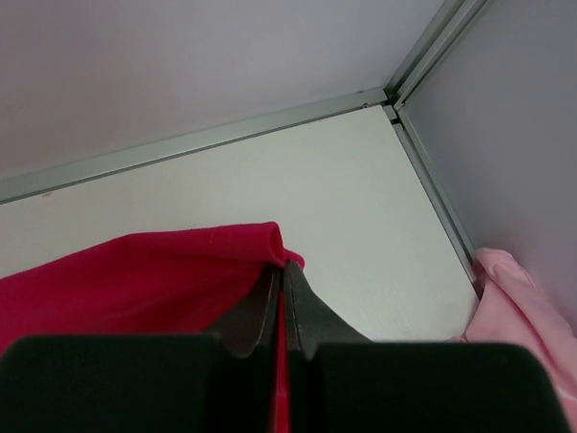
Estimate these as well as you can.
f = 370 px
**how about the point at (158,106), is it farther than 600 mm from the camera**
nope

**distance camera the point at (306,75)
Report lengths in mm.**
421 mm

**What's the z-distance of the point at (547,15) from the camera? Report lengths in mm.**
338 mm

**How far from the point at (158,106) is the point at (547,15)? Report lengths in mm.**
370 mm

